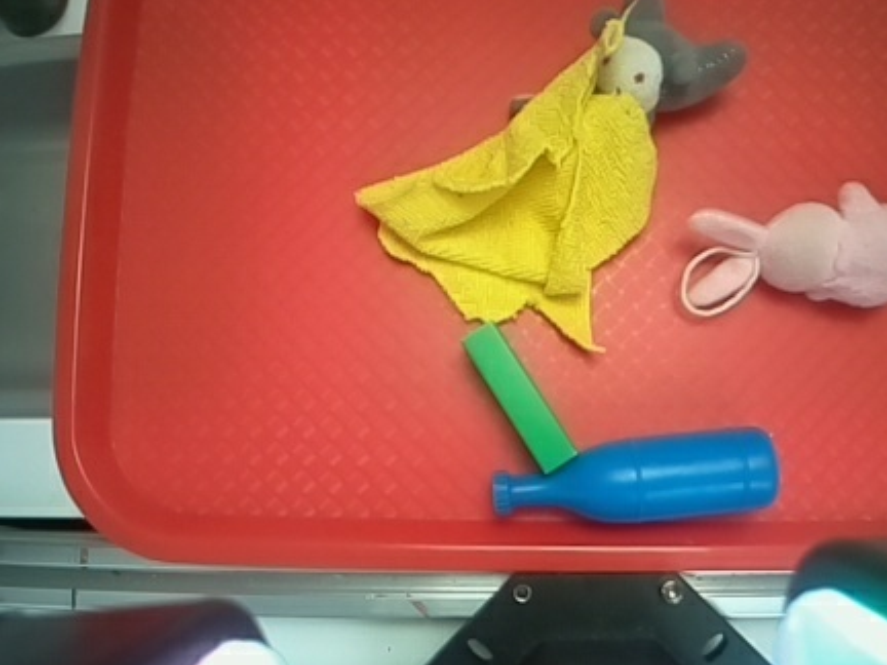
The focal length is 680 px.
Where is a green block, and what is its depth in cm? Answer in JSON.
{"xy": [518, 399], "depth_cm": 25.6}
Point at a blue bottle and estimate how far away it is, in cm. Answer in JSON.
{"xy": [637, 477], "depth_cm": 25.5}
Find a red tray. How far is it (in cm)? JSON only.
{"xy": [126, 310], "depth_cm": 27.5}
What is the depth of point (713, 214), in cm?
25.9
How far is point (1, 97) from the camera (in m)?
0.282
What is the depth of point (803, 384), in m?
0.283
